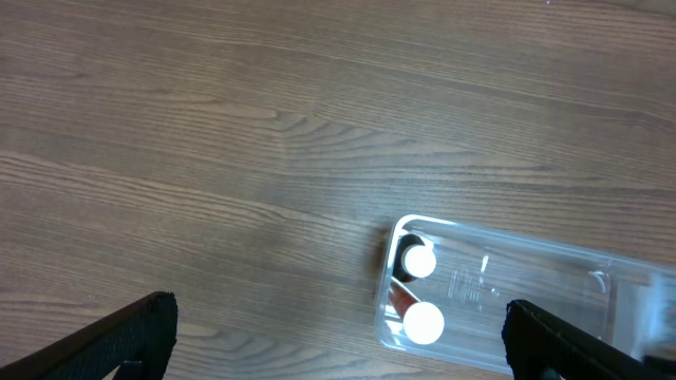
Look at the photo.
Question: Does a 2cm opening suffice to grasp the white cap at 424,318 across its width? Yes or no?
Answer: no

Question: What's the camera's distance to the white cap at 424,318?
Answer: approx. 28.7cm

